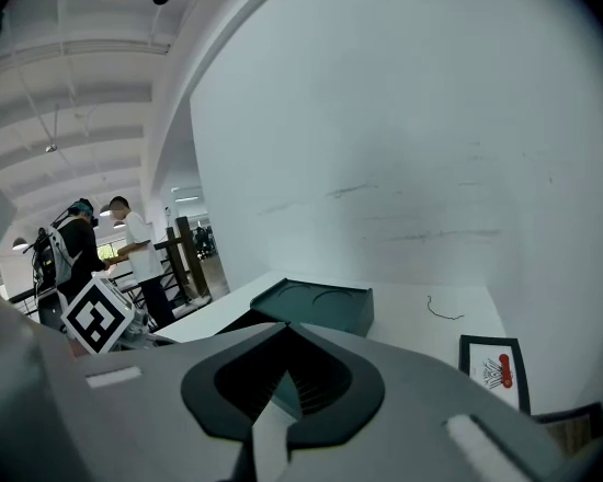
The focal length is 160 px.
Tell me how far into the scene point x=428, y=325 sits, measured from the camera.
26.7 cm

Range to point x=282, y=253?
70.6 cm

Is it more than 30 cm from the camera to point x=327, y=242? True or false?
True

